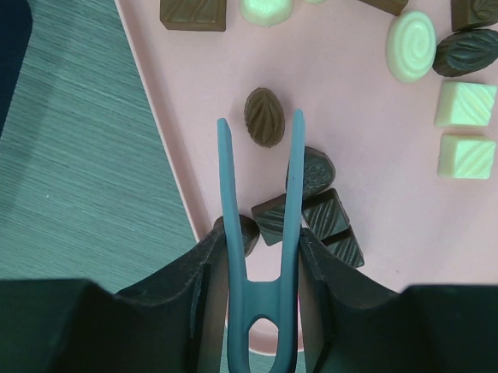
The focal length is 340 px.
Which half of the photo should I crop off to remove the part of the pink tray at (427, 228), left or right?
[1] left
[2] right
[2]
If the photo were rotated 360 degrees, which side would the pink tray at (427, 228) end up on, right or left?
[1] right
[2] left
[1]
